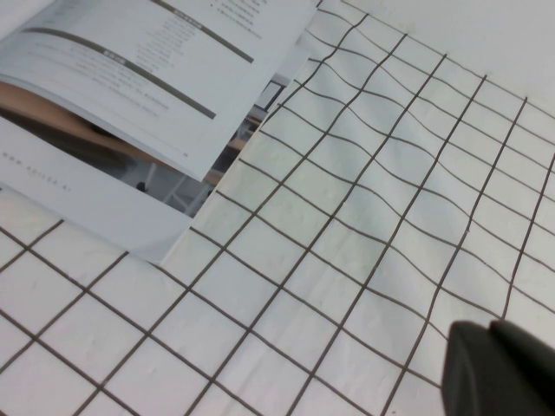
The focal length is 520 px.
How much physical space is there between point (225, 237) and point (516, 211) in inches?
9.99

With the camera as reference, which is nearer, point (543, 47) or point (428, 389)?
point (428, 389)

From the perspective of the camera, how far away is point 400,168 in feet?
1.465

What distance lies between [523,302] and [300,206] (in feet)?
0.589

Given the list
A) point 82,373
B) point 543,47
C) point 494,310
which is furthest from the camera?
point 543,47

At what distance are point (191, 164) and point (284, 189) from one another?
7.3cm

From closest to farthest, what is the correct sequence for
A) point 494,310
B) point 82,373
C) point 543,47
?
1. point 82,373
2. point 494,310
3. point 543,47

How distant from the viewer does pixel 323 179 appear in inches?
16.57

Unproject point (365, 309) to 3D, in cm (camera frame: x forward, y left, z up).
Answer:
(36.0, -6.1, -6.2)

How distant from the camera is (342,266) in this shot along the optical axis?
1.235 ft

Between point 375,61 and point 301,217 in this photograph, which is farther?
point 375,61

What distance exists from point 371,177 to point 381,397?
0.180m

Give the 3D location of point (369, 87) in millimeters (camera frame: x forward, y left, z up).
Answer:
(502, -90, 125)

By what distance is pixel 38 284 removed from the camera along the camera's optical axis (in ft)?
1.050

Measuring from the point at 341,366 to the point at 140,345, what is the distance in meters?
0.125

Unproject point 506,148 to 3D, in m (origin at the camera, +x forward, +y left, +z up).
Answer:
(0.496, -0.215, 0.066)

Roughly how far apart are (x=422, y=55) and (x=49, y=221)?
1.320 feet

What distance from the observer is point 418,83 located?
0.524 metres

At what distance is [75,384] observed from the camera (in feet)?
0.962

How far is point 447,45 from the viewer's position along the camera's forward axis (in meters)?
0.557

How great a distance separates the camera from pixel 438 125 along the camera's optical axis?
0.494 m

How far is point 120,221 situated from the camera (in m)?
0.354

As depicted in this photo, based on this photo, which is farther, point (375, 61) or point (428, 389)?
point (375, 61)
